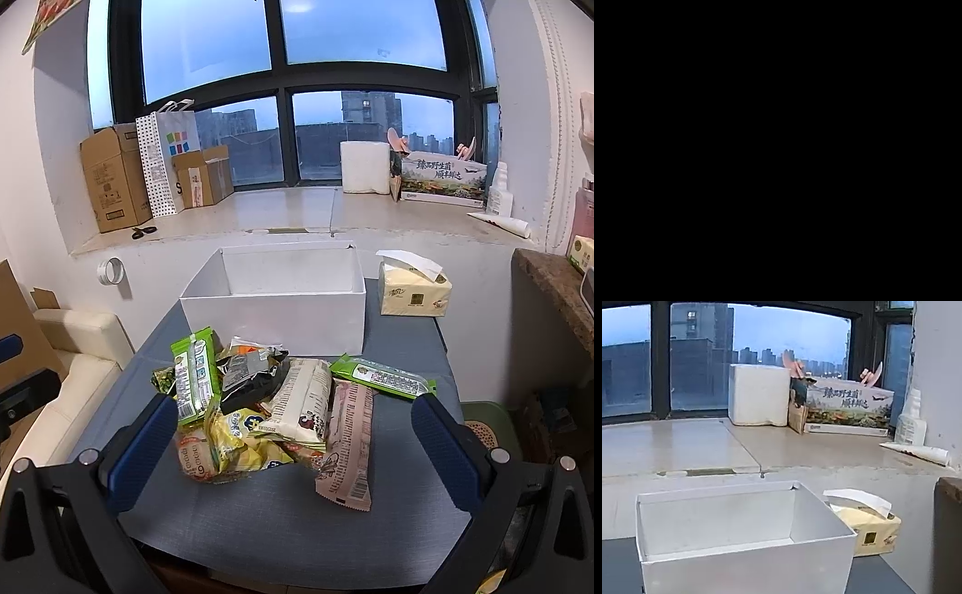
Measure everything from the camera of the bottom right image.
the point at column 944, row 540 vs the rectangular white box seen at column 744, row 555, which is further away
the point at column 944, row 540
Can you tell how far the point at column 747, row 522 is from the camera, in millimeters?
601 millimeters
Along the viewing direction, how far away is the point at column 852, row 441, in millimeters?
968 millimeters
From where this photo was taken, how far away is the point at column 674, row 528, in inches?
21.7 inches
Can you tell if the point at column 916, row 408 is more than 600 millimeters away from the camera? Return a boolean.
true
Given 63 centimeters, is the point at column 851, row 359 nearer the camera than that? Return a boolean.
false
